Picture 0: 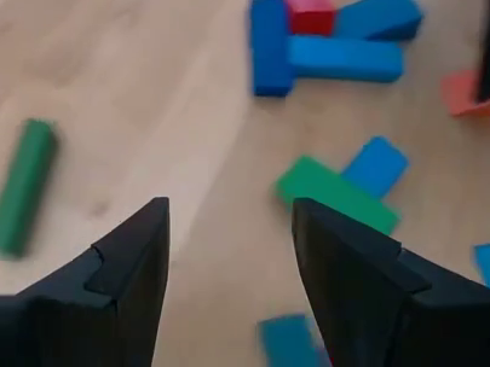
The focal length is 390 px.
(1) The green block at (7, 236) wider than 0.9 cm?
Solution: yes
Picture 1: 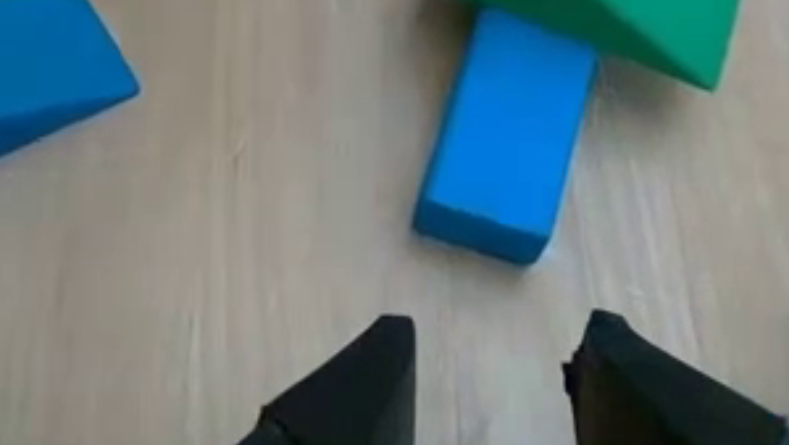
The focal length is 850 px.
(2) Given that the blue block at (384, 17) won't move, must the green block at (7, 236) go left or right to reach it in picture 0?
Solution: right
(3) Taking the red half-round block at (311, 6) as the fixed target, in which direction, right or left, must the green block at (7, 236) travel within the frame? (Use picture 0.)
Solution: right
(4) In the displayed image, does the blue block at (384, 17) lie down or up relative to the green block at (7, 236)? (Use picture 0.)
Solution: up
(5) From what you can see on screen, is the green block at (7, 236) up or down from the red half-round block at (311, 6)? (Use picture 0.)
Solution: down
